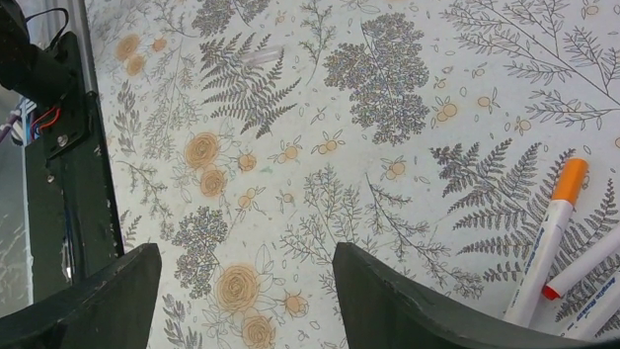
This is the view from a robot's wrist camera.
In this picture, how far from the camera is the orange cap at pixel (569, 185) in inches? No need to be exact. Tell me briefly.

Maybe 11 in.

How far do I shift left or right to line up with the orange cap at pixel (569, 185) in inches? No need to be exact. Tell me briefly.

8 in to the right.

